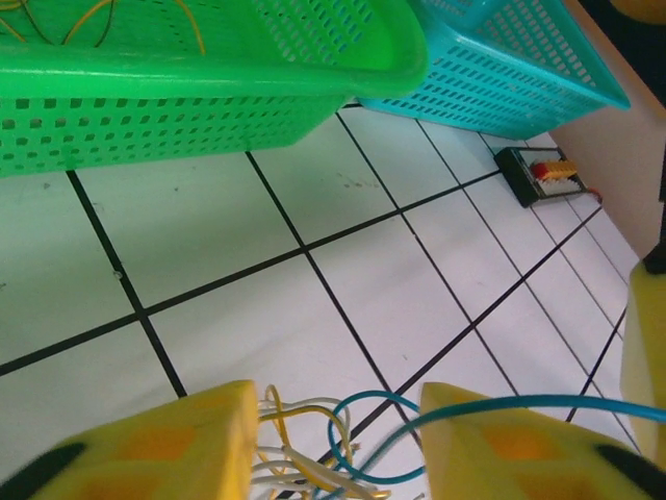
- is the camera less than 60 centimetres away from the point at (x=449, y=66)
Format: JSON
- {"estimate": true}
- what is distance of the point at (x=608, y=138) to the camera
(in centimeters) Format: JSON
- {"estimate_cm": 58.8}
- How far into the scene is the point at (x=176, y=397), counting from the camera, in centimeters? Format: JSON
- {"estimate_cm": 17.4}
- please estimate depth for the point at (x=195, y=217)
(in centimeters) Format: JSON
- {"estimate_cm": 21.8}
